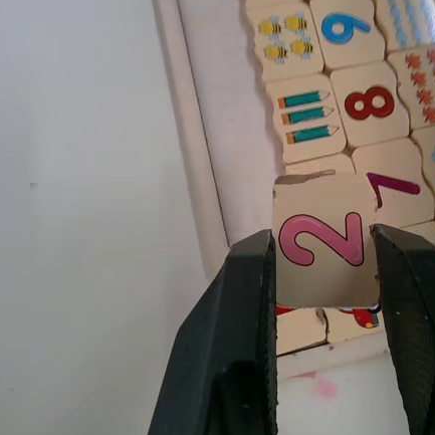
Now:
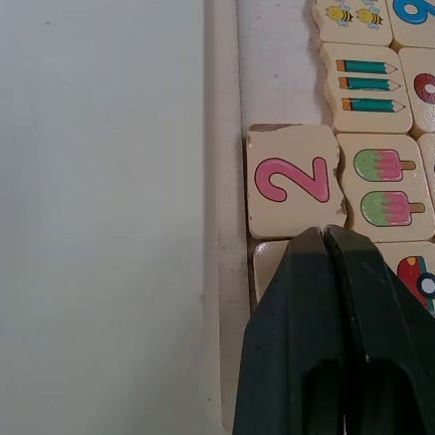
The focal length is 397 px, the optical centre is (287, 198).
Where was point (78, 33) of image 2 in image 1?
[73, 121]
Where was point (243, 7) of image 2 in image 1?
[195, 62]
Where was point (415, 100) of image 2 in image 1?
[347, 120]
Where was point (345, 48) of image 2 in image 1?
[284, 85]
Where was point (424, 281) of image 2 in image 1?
hidden
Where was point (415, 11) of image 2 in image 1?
[342, 29]
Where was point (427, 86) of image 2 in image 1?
[356, 104]
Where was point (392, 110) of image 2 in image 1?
[328, 134]
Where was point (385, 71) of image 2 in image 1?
[319, 99]
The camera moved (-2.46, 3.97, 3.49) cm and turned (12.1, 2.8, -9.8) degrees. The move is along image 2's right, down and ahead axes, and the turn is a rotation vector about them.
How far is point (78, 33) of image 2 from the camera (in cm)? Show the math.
In image 1: (73, 121)
Lens distortion: small
Corrected for the turn = (73, 121) rotated by (-12.1, -2.8, 9.8) degrees = (63, 168)
Parallax in y = 168 - 33 = 135 px
Pixels from centre = 168 - 198 = -30 px
Depth = (focal length * move down - pixels from centre * move ahead) / parallax = (397 * 3.97 - (-30) * 3.49) / 135 = (1576.09 - (-104.7)) / 135 = 1680.79 / 135 = 12.5 cm
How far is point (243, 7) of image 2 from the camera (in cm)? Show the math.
In image 1: (195, 62)
Lens distortion: small
Corrected for the turn = (195, 62) rotated by (-12.1, -2.8, 9.8) degrees = (196, 135)
Parallax in y = 135 - 7 = 128 px
Pixels from centre = 135 - 198 = -63 px
Depth = (focal length * move down - pixels from centre * move ahead) / parallax = (397 * 3.97 - (-63) * 3.49) / 128 = (1576.09 - (-219.87)) / 128 = 1795.96 / 128 = 14.0 cm
